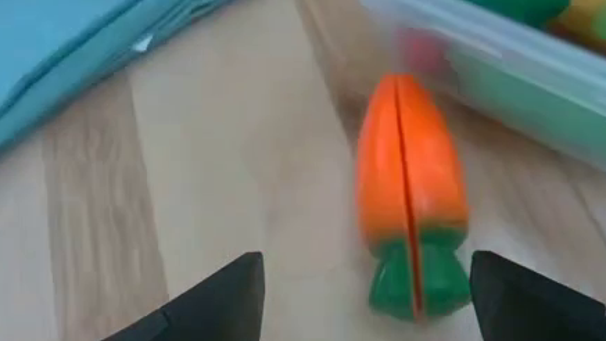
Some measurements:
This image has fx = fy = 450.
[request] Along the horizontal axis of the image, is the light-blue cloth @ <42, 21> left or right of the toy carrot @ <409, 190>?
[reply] Left.
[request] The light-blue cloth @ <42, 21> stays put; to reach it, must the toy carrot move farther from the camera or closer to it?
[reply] Farther.
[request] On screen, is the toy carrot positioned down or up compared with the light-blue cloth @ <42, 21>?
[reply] Down.
